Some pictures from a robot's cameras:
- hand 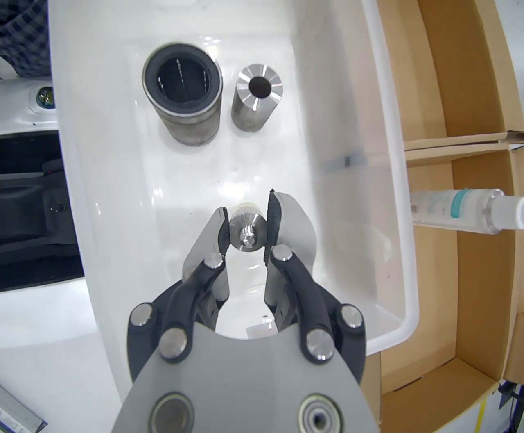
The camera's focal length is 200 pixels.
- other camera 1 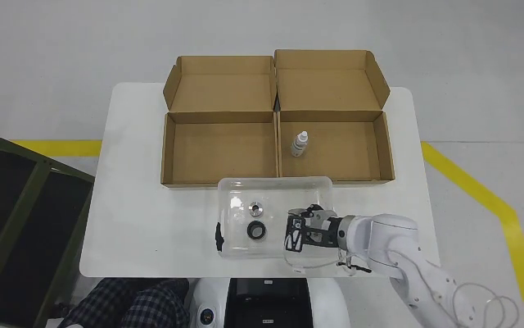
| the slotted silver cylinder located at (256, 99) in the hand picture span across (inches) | 1.4 |
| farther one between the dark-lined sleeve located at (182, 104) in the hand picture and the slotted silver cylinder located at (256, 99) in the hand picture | slotted silver cylinder |
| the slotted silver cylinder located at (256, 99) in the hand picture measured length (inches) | 2.3 |
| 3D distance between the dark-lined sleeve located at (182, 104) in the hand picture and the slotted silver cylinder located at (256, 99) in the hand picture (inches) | 2.3 |
